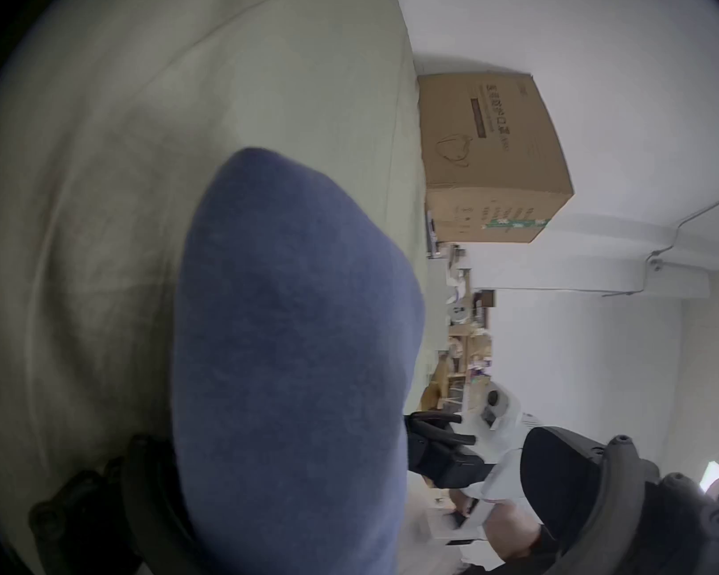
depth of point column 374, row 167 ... 22 centimetres
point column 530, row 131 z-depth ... 62 centimetres
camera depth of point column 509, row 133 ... 64 centimetres
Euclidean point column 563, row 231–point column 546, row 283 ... 100 centimetres
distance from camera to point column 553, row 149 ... 58 centimetres
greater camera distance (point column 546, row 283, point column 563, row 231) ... point column 546, row 283
